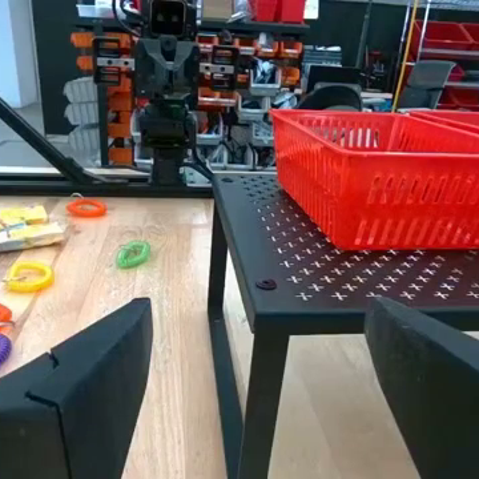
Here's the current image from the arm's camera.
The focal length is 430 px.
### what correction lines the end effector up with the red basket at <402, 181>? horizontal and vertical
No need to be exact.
The horizontal and vertical correction to target the red basket at <402, 181> is 8 centimeters to the right and 1 centimeter up.

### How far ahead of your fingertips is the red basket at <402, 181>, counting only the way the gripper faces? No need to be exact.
Projected onto the approach axis, the distance from the fingertips to the red basket at <402, 181> comes to 11 centimeters.

